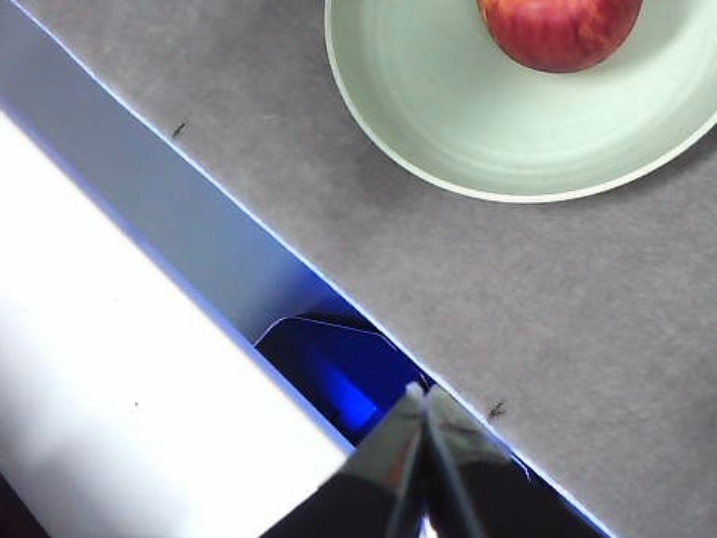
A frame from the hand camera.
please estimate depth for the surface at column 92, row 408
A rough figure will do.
roughly 362 mm

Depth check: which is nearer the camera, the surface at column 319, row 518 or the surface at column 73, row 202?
the surface at column 319, row 518

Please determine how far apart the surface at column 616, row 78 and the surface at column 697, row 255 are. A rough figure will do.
roughly 90 mm

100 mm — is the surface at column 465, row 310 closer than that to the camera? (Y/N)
N

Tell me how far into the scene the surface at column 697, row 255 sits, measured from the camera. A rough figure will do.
roughly 292 mm

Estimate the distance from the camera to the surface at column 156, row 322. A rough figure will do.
roughly 362 mm

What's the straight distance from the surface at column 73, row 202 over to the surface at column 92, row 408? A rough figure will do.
roughly 110 mm

